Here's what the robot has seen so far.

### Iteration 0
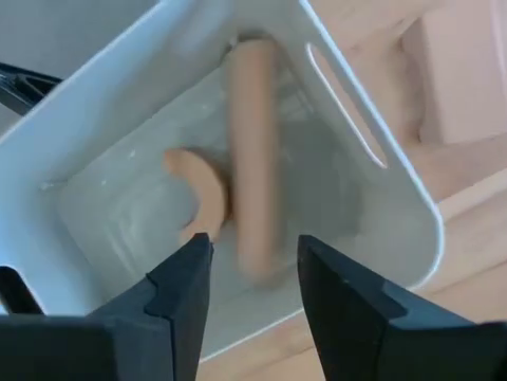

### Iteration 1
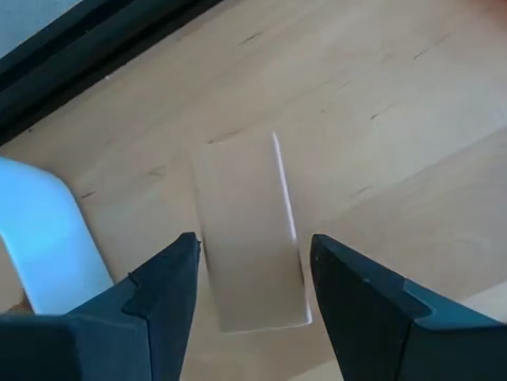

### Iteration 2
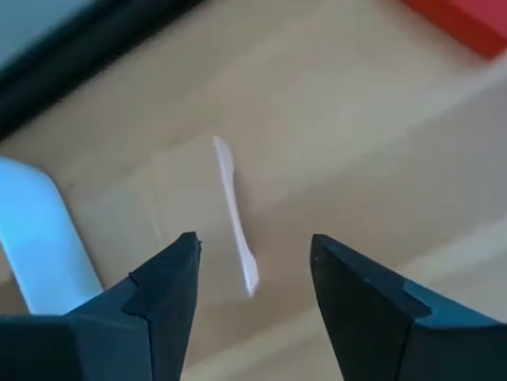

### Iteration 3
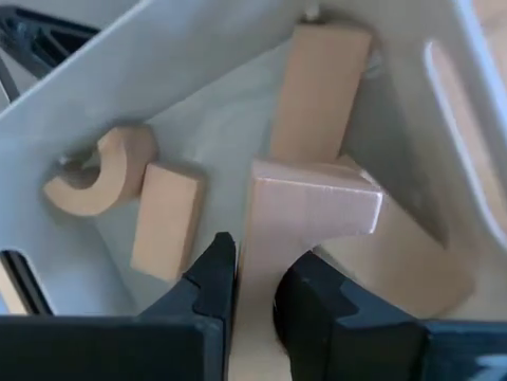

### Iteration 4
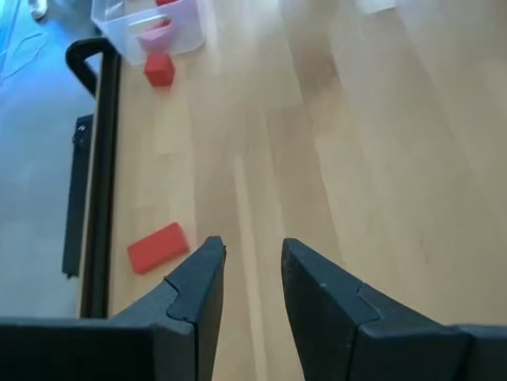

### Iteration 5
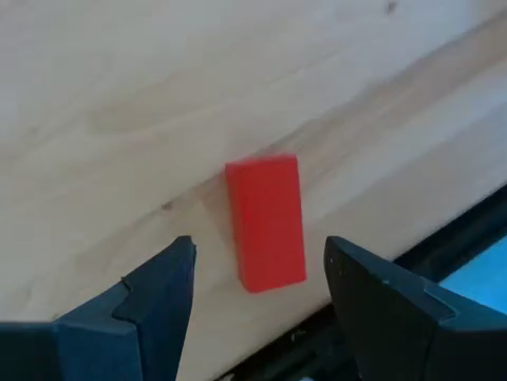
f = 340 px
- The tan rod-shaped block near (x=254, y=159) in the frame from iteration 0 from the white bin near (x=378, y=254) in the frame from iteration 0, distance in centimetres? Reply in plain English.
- About 7.6 cm apart.
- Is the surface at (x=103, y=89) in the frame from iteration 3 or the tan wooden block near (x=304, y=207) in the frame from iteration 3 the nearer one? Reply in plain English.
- the tan wooden block near (x=304, y=207) in the frame from iteration 3
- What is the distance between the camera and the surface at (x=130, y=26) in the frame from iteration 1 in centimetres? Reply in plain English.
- Depth: 12.8 cm.
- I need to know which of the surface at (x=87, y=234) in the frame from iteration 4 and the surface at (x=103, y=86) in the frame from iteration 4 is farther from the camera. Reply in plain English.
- That's the surface at (x=103, y=86) in the frame from iteration 4.
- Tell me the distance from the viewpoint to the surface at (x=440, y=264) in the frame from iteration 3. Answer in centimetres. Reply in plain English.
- About 13.7 cm.
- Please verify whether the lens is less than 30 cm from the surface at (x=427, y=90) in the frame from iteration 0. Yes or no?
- Yes.
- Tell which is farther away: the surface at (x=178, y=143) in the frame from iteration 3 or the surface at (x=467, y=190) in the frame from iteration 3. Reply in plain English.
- I'd go with the surface at (x=178, y=143) in the frame from iteration 3.
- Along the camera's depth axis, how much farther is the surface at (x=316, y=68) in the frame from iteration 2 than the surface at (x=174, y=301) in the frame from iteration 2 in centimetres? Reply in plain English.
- 8.0 cm, approximately.
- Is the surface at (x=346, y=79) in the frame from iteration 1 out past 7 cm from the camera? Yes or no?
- Yes.
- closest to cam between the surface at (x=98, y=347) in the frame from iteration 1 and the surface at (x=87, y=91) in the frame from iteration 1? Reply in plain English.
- The closer one is the surface at (x=98, y=347) in the frame from iteration 1.
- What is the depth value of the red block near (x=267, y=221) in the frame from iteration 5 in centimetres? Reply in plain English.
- Around 15.8 cm.
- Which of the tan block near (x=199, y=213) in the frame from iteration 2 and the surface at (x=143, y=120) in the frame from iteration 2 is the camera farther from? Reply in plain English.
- I'd go with the surface at (x=143, y=120) in the frame from iteration 2.
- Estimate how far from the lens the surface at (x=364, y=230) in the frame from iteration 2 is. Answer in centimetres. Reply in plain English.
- Roughly 15.2 cm.
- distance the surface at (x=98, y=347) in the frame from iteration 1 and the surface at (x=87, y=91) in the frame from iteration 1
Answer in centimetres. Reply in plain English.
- Just about 11.7 cm.
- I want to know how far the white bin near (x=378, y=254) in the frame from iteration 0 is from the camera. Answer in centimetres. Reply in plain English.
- About 16.3 cm.
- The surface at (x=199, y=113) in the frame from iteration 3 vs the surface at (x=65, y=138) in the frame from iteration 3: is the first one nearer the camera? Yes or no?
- No.
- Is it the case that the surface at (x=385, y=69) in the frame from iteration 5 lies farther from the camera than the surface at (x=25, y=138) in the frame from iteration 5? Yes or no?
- Yes.
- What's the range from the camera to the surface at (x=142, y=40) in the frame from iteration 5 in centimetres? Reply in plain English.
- I'd say 14.1 cm.
